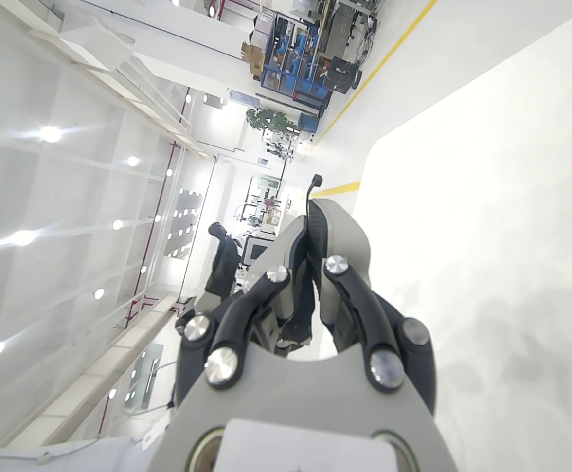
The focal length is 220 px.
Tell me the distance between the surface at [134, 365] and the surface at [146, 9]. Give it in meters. About 8.272 meters.
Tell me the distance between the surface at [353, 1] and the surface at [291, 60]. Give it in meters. About 1.618 meters.
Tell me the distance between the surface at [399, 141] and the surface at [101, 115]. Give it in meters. About 6.489 meters.
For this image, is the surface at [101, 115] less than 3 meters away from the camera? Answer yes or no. No
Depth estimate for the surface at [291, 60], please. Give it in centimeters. About 401.3 centimeters from the camera.
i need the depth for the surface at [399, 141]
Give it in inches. Approximately 16.5 inches.
